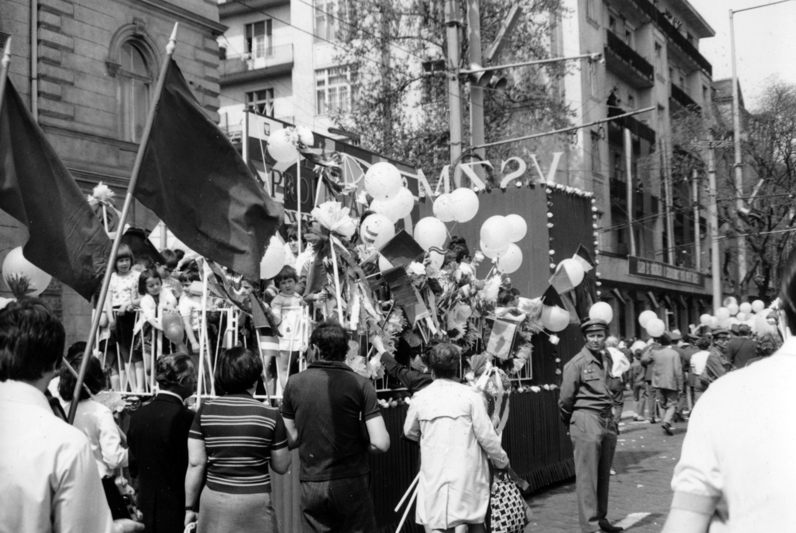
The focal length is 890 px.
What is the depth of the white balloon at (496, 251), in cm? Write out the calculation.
Edge pixels: (479, 241), (512, 244)
True size ≈ 36.5 cm
Size in the image = √((512 − 479)² + (244 − 241)²) = 33 px
Distance = focal length × true size / size in the image = 890 × 36.5 / 33 = 984.4 cm
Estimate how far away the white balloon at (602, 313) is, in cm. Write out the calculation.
Edge pixels: (589, 308), (613, 315)
True size ≈ 33.7 cm
Size in the image = √((613 − 589)² + (315 − 308)²) = 25 px
Distance = focal length × true size / size in the image = 890 × 33.7 / 25 = 1199.7 cm
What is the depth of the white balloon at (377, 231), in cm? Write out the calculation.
Edge pixels: (386, 217), (365, 243)
True size ≈ 29.2 cm
Size in the image = √((386 − 365)² + (243 − 217)²) = 33 px
Distance = focal length × true size / size in the image = 890 × 29.2 / 33 = 787.5 cm
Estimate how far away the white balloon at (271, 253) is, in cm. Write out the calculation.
Edge pixels: (279, 236), (261, 279)
True size ≈ 38.7 cm
Size in the image = √((279 − 261)² + (279 − 236)²) = 47 px
Distance = focal length × true size / size in the image = 890 × 38.7 / 47 = 732.8 cm
